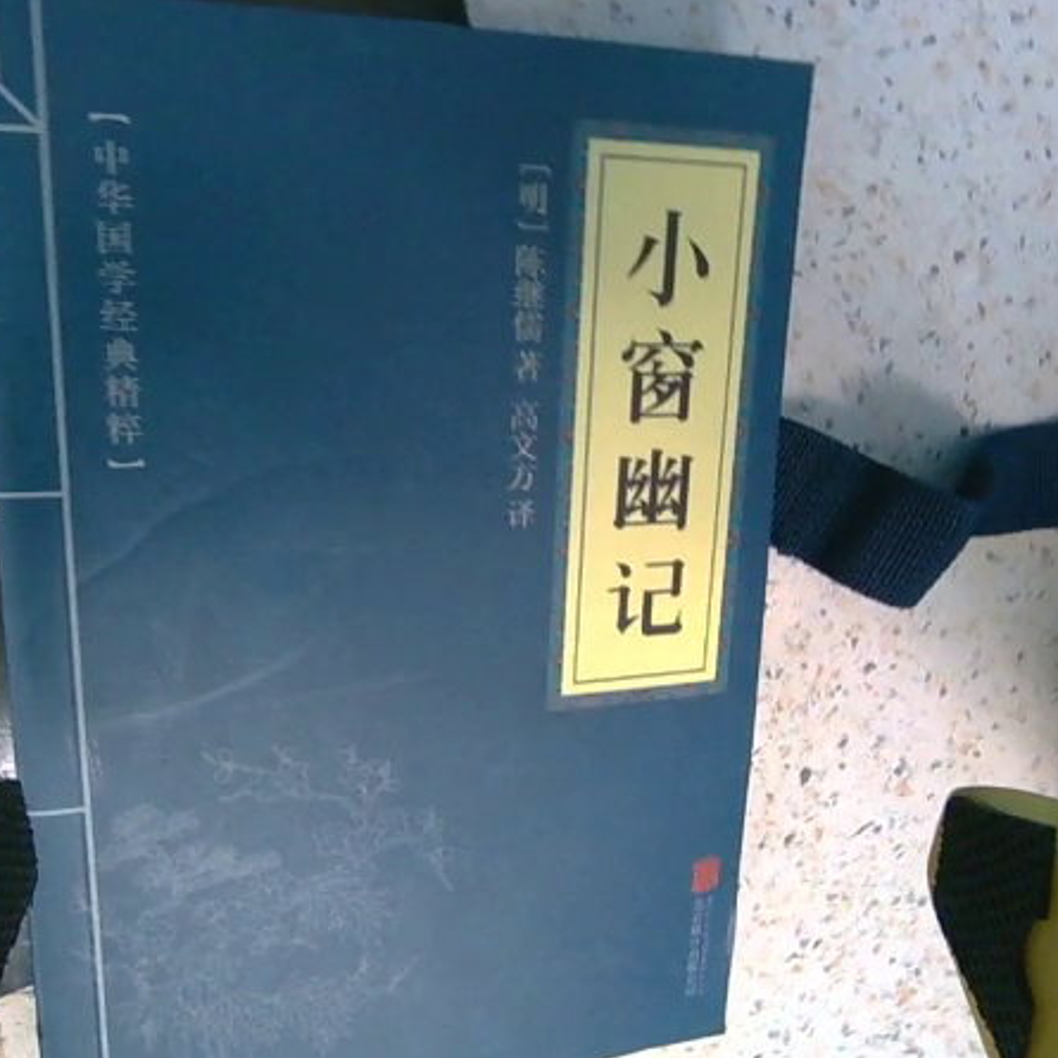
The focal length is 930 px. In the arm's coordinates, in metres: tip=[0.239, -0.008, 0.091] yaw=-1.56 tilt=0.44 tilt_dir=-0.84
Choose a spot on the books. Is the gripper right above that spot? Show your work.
Books: pixel (367, 564)
Going straight down, the gripper lands at: (356, 645)
Gap right in the picture ~ 0.002 m
Gap up in the picture ~ 0.013 m
Picture right, in the arm's axes = (cos(yaw), sin(yaw)) = (cos(-1.56), sin(-1.56)) = (0.011, -1.000)
Picture up, in the arm's axes = (-sin(yaw), cos(yaw)) = (1.000, 0.011)
Move = gap right * picture right + gap up * picture up = 0.002 * (0.011, -1.000) + 0.013 * (1.000, 0.011) = (0.013, -0.002) m
New position = tip + move = (0.239, -0.008) + (0.013, -0.002) = (0.252, -0.010) m
Distance to move = sqrt(0.013**2 + (-0.002)**2) = 0.013 m
Lined up (within 0.02 m)? 0.013 < 0.02, so yes
